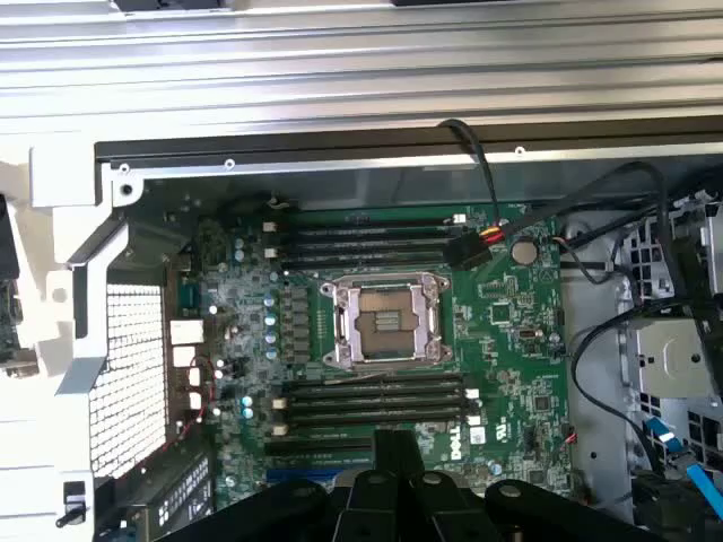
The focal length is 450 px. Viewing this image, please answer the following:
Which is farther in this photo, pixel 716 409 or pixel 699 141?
pixel 716 409

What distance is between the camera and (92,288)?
0.731 feet

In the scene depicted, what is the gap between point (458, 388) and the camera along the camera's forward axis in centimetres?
35.3

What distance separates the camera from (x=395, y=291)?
0.358 m

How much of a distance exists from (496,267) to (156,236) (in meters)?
0.252

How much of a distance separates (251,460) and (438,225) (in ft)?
0.791

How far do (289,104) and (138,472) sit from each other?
0.304m

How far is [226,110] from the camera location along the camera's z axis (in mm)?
385

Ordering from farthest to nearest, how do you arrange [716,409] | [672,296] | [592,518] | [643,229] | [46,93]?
1. [46,93]
2. [643,229]
3. [672,296]
4. [716,409]
5. [592,518]

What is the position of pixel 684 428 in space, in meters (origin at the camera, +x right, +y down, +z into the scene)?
(0.229, 0.108, 0.312)

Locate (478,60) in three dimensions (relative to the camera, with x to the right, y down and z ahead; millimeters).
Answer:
(104, -190, 389)

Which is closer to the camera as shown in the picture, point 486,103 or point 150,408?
point 150,408

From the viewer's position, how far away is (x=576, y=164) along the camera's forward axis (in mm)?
226

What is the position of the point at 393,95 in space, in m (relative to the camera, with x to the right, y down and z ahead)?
(0.029, -0.158, 0.387)

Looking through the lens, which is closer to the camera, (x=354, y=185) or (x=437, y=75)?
(x=354, y=185)

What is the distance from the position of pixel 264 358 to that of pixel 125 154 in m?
0.196

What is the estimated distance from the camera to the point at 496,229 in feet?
0.756

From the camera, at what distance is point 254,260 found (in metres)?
0.360

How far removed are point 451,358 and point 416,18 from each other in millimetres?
298

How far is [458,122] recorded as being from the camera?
20.9 centimetres

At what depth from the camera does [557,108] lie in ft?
1.263

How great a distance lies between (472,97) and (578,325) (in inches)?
8.47

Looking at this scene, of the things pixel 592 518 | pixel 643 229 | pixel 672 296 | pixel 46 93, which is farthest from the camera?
pixel 46 93
